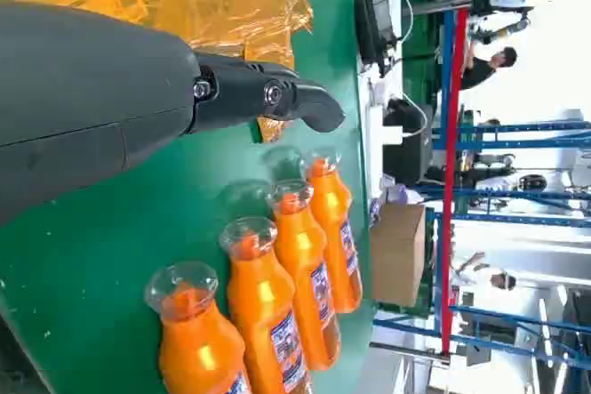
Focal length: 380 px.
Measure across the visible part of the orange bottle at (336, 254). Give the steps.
Actual size: about 25.2 cm
Edges: (325, 151), (343, 312)
Size in pixels = sqrt((343 - 325)^2 + (312 - 151)^2) = 162 px
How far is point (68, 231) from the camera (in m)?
0.253
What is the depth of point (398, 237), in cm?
85.1
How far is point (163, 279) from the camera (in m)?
0.316
